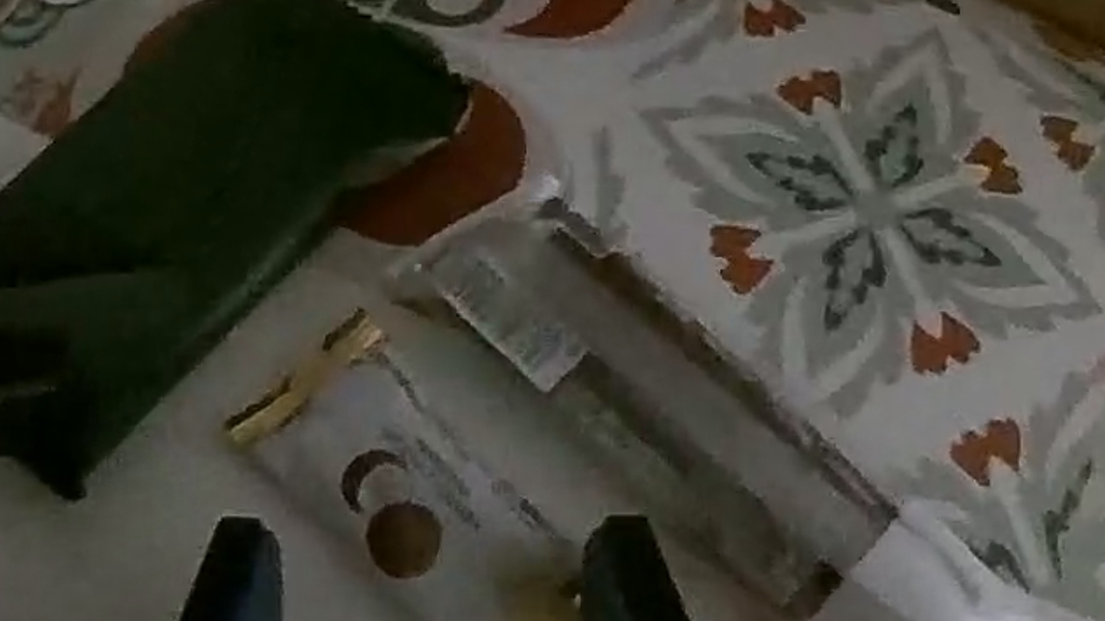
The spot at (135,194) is 1.7 cm above the tabletop.
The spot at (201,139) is 1.7 cm above the tabletop.
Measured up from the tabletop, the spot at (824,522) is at 1.6 cm.
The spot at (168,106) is 1.8 cm above the tabletop.
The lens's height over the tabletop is 13.8 cm.
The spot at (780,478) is 1.5 cm above the tabletop.
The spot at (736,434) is 1.5 cm above the tabletop.
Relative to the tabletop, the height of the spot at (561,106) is 0.0 cm.
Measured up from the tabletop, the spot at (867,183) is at 0.0 cm.
